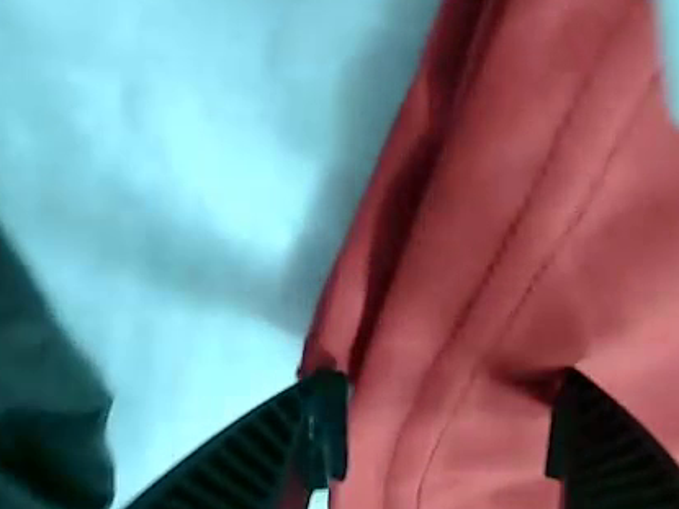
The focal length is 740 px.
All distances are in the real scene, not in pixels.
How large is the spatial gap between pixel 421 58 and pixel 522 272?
0.041 metres

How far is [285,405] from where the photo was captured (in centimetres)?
12.0

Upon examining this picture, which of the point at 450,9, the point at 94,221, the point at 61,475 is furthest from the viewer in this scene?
the point at 61,475

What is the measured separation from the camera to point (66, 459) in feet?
0.467

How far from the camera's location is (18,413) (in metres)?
0.134

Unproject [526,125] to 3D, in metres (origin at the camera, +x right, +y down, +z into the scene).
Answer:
(0.026, -0.018, 0.103)

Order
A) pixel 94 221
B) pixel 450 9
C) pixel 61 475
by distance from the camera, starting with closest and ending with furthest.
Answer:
pixel 450 9
pixel 94 221
pixel 61 475

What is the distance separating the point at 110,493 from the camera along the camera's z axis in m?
0.152

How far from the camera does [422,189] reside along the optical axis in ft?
0.360

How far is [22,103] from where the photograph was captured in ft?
0.335

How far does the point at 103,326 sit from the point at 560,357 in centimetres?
8.1

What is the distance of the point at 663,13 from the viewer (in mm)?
92

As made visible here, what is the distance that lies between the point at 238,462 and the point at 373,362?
0.032 metres

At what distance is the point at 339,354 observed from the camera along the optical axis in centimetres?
12.9

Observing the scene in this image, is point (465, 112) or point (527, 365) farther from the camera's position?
point (527, 365)

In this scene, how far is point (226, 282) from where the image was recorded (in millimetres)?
123

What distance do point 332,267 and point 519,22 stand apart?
48mm

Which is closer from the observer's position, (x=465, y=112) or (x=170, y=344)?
(x=465, y=112)

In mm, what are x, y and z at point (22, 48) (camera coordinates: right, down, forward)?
(-40, -26, 97)

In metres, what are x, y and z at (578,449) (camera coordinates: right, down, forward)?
(0.035, 0.029, 0.106)

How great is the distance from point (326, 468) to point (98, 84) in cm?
6.9

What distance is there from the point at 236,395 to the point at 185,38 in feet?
0.234

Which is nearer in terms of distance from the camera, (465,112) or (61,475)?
(465,112)
